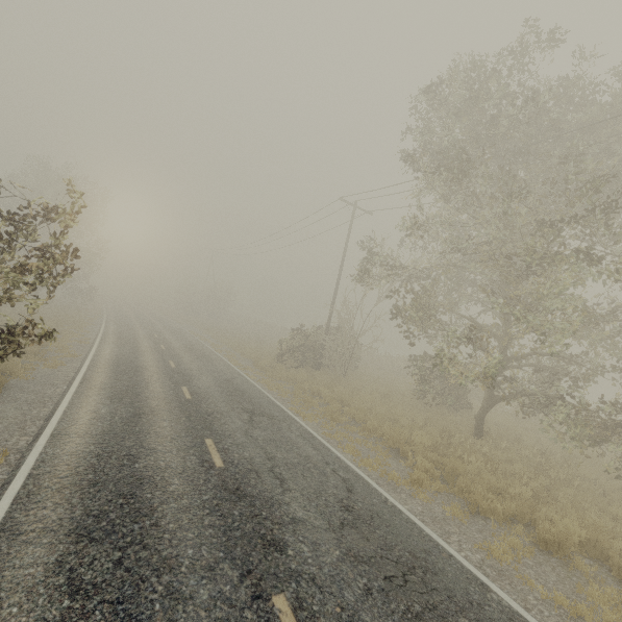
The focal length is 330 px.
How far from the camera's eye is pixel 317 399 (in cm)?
1584

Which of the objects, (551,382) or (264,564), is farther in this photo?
(551,382)

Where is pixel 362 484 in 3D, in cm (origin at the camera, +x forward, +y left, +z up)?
(802, -122, -423)

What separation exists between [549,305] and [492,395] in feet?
15.9

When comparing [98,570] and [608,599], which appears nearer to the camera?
[98,570]

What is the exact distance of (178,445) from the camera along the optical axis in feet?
26.6

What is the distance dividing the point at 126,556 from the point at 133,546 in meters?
0.20

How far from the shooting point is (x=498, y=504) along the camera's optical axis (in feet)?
25.8

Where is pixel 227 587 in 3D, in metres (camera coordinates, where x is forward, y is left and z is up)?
(4.34, 1.11, -3.68)

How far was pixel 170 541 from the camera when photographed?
4958 mm

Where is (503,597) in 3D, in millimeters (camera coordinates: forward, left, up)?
(5268, -3040, -4547)

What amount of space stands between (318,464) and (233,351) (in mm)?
18886

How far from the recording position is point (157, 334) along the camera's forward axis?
2604 cm

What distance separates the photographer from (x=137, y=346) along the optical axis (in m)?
19.9

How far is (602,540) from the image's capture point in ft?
23.6

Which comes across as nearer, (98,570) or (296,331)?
(98,570)

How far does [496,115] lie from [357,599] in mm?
13162

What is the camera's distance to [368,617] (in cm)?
430

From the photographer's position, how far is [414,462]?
33.3ft

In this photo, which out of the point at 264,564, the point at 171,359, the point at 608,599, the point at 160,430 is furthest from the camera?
the point at 171,359

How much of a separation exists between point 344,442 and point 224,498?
5.65m

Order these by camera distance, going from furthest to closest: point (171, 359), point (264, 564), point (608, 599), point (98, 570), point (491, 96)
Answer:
1. point (171, 359)
2. point (491, 96)
3. point (608, 599)
4. point (264, 564)
5. point (98, 570)

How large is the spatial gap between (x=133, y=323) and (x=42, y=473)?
89.1ft
